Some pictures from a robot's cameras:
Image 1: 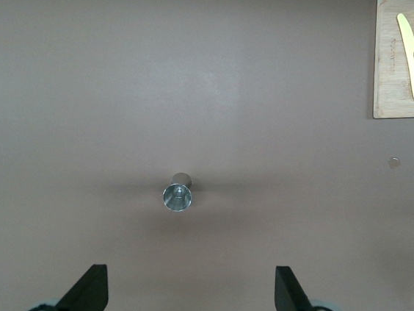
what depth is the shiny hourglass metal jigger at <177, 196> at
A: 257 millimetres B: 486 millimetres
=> B
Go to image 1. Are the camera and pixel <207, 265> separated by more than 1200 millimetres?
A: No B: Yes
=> A
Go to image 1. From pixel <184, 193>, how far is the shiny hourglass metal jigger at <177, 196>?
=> 14 millimetres
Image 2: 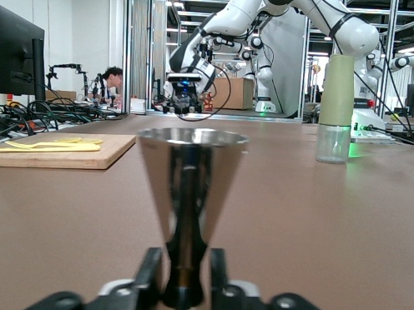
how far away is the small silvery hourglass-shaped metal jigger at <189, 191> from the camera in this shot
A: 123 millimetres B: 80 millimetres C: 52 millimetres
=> A
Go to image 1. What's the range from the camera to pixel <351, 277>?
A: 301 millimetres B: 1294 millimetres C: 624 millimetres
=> C
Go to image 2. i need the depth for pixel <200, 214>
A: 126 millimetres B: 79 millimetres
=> A
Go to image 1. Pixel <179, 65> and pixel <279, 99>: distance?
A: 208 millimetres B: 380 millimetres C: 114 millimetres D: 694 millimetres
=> A
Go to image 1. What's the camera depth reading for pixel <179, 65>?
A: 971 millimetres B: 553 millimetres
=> B
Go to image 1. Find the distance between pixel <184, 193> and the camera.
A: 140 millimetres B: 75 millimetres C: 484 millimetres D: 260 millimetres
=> C
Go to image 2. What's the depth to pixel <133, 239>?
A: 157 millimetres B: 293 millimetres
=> B
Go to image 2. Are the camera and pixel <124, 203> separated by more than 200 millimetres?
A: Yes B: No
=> A
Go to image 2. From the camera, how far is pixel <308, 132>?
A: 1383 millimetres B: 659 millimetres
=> A
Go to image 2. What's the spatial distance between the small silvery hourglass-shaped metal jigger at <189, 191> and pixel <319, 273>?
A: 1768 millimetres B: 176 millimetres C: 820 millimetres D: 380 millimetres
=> B
